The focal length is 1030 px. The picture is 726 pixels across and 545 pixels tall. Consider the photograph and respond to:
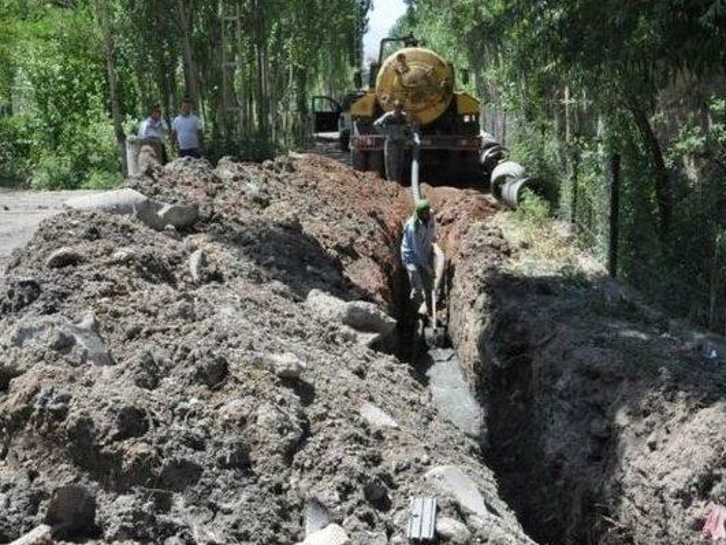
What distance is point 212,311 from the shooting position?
25.0 feet

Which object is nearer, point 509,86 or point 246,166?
point 246,166

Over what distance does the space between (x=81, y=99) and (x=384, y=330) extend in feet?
58.4

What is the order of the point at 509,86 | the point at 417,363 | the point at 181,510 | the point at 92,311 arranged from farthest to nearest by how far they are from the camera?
1. the point at 509,86
2. the point at 417,363
3. the point at 92,311
4. the point at 181,510

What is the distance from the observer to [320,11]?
1375 inches

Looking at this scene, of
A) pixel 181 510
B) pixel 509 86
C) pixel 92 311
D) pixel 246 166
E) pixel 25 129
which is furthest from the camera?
pixel 25 129

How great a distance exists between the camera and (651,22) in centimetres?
826

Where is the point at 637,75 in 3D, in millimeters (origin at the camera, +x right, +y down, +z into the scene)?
(2456, -1754, 9262)

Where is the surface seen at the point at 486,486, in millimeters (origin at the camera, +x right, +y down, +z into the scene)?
(772, 1342, 6508)

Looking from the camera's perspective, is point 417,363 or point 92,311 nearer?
point 92,311

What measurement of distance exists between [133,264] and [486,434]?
386cm

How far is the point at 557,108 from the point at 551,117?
815 mm

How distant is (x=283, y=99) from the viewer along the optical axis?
35.3 meters

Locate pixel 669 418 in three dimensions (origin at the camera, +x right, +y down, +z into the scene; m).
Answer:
(2.04, 0.97, 6.93)

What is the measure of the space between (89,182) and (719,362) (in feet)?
56.0

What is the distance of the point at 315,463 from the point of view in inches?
222

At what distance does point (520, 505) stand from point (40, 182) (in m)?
17.4

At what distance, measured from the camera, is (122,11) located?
23.3m

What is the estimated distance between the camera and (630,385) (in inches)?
297

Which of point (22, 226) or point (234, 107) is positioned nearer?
point (22, 226)

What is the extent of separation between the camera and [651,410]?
280 inches

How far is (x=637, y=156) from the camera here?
11.9m

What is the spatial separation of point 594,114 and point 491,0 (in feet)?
10.0
